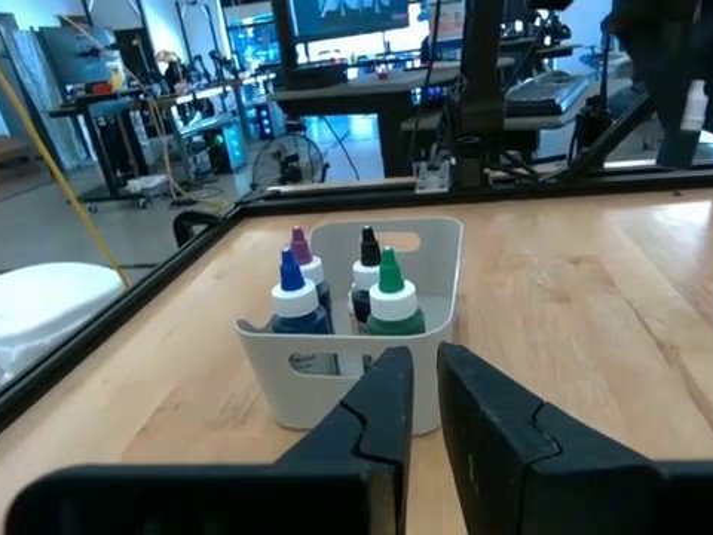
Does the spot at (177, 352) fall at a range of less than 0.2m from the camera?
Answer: no
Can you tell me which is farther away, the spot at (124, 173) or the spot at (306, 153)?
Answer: the spot at (124, 173)
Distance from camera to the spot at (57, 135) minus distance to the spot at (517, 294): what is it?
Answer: about 3.96m
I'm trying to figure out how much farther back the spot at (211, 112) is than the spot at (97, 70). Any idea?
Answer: about 0.66m
